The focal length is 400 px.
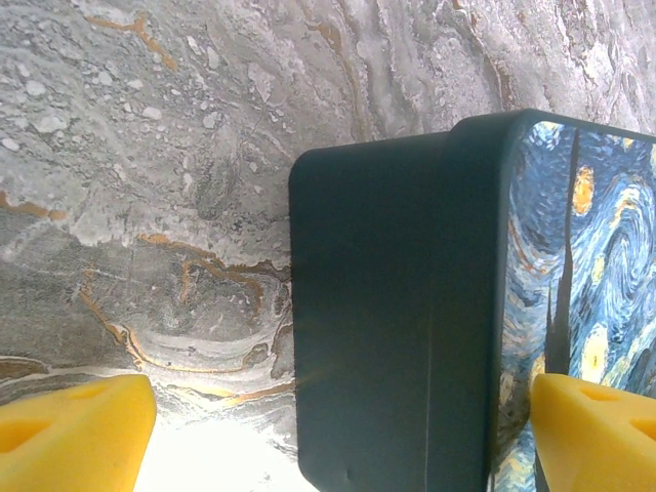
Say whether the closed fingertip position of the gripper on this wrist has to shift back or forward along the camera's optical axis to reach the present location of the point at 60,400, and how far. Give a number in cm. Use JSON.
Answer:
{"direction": "back", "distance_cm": 1.7}

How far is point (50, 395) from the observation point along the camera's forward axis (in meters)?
0.078

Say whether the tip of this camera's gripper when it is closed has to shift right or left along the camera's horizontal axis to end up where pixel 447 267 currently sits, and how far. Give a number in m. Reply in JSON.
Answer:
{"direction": "right", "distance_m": 0.023}

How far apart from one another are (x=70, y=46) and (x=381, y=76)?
0.339 feet

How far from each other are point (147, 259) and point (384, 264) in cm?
6.3

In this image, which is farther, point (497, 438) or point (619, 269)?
point (619, 269)

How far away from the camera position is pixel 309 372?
0.434 feet

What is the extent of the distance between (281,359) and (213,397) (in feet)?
0.083

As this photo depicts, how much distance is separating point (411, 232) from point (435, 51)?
0.389ft

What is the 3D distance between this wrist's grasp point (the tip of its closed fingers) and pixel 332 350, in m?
0.028

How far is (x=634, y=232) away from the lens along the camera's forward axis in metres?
0.127

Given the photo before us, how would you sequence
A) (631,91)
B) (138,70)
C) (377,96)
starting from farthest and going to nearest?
(631,91) → (377,96) → (138,70)

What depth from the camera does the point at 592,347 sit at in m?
0.116

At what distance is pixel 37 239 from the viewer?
91 millimetres

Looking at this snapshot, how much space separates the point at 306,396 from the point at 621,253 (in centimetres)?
10.9

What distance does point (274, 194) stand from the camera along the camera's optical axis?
12.9 cm

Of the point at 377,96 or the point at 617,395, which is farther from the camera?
the point at 377,96

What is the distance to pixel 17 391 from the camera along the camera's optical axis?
9.1 cm

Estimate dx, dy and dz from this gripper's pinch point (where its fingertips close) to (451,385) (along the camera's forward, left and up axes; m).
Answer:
(-0.006, -0.024, 0.005)

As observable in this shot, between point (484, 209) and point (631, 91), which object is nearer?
point (484, 209)

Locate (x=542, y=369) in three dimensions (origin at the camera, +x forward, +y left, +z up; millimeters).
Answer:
(95, -50, -29)

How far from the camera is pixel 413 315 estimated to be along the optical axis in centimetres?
9.4

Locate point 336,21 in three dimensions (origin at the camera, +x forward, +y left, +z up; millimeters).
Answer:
(139, -1, 78)

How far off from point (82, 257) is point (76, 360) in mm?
25

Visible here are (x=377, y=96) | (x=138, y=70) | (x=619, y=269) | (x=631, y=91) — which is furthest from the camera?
(x=631, y=91)

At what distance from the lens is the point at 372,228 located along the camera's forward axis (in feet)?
0.333

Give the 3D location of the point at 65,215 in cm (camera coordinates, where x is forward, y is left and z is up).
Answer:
(9.4, 6.3, 0.7)
